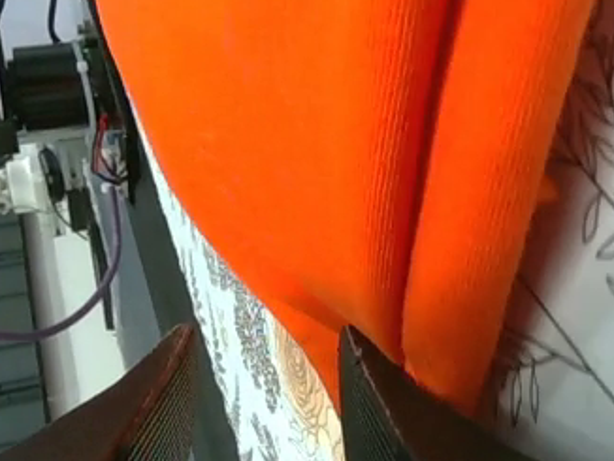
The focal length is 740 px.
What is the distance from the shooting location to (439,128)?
9.2 centimetres

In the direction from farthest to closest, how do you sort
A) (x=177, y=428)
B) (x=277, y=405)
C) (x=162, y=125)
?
(x=277, y=405), (x=162, y=125), (x=177, y=428)

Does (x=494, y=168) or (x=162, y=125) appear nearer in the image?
(x=494, y=168)

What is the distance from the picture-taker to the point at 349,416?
125 mm

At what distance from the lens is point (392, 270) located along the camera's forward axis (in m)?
0.109

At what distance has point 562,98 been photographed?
0.079 metres

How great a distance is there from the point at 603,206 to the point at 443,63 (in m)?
0.025

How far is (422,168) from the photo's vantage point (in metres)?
0.100

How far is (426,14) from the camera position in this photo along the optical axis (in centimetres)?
8.5

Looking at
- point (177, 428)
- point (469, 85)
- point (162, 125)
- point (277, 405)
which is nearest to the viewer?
point (469, 85)

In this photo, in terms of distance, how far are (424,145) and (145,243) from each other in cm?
39.8

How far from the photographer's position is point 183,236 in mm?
335

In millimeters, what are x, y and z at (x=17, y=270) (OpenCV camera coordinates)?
(-1133, 155, 2842)

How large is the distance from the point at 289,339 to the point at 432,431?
11.5 centimetres

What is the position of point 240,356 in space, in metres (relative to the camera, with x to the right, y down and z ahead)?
(-0.024, 0.046, 0.267)

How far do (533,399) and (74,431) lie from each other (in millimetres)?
61

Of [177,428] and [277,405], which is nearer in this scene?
[177,428]

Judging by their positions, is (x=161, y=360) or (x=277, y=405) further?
(x=277, y=405)

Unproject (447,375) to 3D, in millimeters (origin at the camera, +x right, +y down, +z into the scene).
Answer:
(21, 21, 110)

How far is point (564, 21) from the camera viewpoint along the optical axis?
73mm

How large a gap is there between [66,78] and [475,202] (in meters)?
0.461

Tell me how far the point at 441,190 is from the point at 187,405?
0.060 meters

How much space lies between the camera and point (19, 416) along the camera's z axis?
101.63 inches
